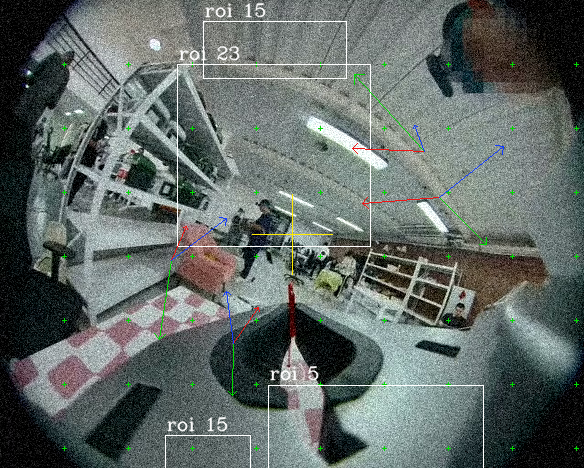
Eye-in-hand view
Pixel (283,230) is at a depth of 5.25m.
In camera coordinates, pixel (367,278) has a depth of 4.29m.
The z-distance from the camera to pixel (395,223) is 3.56m.
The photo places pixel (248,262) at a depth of 2.67m.
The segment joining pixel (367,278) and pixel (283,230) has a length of 3.49m.
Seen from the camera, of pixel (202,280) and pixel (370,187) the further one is pixel (370,187).
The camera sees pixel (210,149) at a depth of 1.54m.
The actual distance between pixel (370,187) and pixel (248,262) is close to 3.06m.
